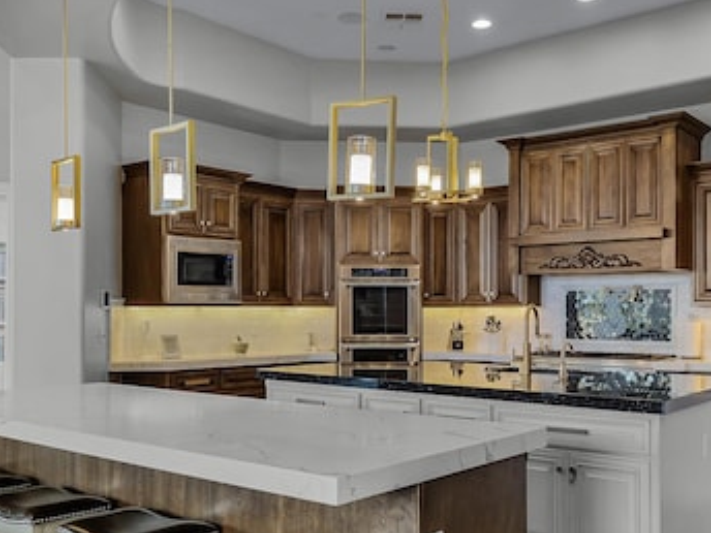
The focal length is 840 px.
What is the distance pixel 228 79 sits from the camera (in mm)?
7064

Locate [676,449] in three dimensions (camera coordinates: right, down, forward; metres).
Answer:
(1.42, 0.81, 3.64)

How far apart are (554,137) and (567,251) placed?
944 mm

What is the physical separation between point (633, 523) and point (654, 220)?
11.2ft

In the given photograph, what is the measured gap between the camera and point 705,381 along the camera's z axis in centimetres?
420

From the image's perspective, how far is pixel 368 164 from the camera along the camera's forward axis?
9.86 feet

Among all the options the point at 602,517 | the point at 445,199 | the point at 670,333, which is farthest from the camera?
the point at 670,333

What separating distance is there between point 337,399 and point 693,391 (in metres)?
1.87

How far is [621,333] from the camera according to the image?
721cm

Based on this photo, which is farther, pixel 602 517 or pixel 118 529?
pixel 602 517

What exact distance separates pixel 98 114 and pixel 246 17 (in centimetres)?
138

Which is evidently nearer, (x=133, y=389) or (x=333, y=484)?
(x=333, y=484)

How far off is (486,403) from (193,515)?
5.29 ft

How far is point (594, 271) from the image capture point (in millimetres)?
6843

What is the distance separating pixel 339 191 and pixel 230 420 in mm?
912

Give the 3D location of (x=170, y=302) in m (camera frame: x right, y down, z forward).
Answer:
(-1.42, 0.29, 6.56)

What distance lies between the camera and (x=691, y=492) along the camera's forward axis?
12.5 ft

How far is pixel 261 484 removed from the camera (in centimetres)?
210

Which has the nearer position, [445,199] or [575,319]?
[445,199]

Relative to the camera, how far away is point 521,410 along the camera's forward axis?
152 inches

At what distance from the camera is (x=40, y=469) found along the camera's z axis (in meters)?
3.61

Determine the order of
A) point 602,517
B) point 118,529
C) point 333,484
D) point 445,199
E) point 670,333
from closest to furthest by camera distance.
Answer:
point 333,484
point 118,529
point 602,517
point 445,199
point 670,333

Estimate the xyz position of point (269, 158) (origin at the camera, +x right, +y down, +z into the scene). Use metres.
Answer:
(-0.83, -1.04, 8.33)
